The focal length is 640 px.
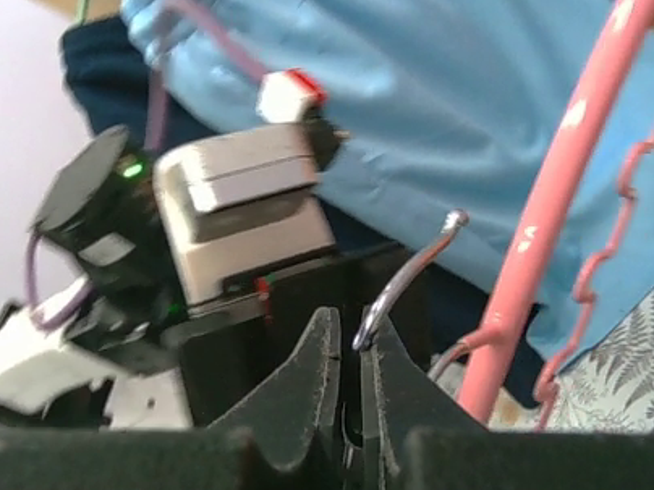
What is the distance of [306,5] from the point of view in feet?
1.484

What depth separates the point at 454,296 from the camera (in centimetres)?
52.2

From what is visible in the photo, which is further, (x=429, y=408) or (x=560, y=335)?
(x=560, y=335)

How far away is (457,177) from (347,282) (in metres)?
0.279

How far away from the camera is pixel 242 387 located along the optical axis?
0.731ft

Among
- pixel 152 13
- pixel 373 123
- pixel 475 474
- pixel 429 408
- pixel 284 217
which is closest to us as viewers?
pixel 475 474

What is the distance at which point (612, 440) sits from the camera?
0.033 metres

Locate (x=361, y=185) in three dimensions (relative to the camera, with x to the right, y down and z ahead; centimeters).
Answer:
(2.6, -4.4, 46.7)

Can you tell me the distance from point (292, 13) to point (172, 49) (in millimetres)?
88

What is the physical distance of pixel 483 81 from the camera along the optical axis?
0.522 m

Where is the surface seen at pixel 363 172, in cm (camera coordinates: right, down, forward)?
(2.7, -5.3, 46.6)

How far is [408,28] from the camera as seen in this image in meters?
0.486

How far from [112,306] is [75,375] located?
0.148m

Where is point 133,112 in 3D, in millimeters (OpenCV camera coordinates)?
(-147, -101, 491)

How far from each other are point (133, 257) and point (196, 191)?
10.5cm

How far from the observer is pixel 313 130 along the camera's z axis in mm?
221

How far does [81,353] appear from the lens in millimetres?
383

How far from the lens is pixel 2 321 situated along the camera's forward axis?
53.2cm

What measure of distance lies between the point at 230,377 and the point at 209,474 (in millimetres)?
192

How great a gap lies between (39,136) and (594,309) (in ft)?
2.134

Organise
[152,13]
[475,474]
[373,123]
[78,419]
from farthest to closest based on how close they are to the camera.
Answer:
[78,419] → [373,123] → [152,13] → [475,474]

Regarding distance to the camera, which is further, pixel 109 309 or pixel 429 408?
pixel 109 309

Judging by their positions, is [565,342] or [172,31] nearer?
[172,31]
